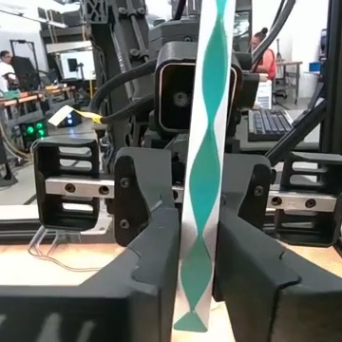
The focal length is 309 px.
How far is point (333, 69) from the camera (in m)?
0.501
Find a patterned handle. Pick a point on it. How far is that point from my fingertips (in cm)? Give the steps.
Where the fingertips would meet: pixel (197, 227), depth ≈ 11.0 cm
Patterned handle: pixel (194, 248), depth ≈ 9.5 cm
Forward = object depth − fingertip depth = 9.5 − 11.0 = -1.5 cm
Right of the fingertips ≈ -0.2 cm
Down from the fingertips ≈ 0.4 cm
Straight-line distance = √(forward² + right² + down²) = √((-1.5)² + (-0.2)² + 0.4²) = 1.6 cm
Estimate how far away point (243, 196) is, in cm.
14.9
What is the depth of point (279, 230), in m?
0.188
